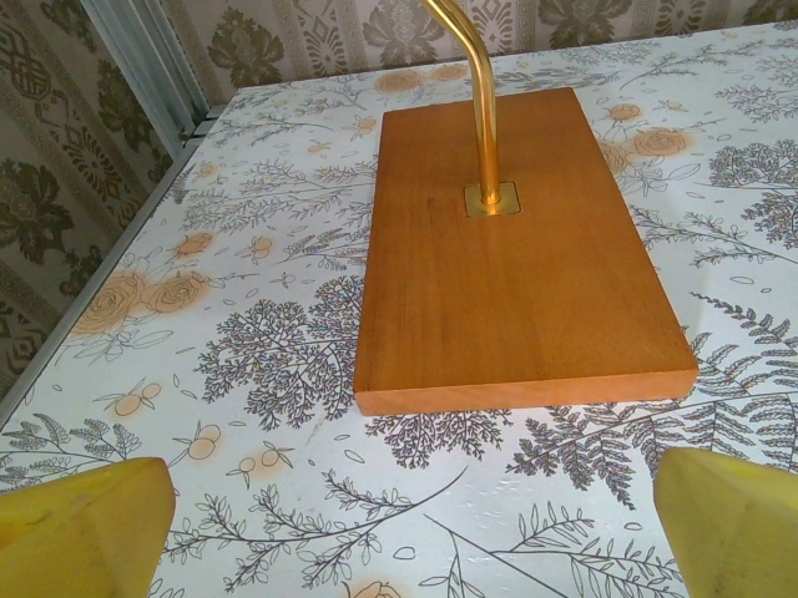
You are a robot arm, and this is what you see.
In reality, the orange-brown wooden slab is 12 cm wide.
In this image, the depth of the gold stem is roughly 20 cm.
